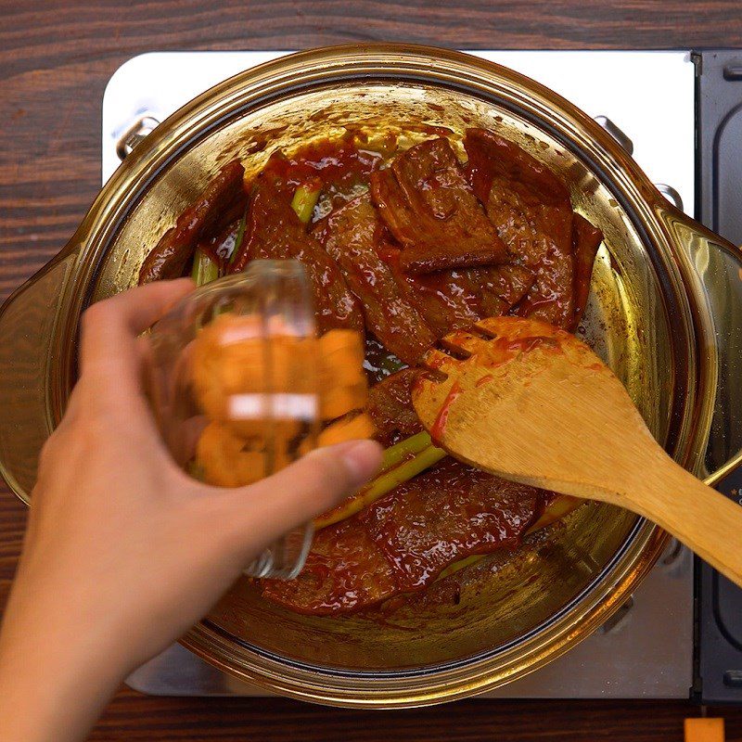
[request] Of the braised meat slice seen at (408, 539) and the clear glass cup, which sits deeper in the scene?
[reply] Looks like the braised meat slice.
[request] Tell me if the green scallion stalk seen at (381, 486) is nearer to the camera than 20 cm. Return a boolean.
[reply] False
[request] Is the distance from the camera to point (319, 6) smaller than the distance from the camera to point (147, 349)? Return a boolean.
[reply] False
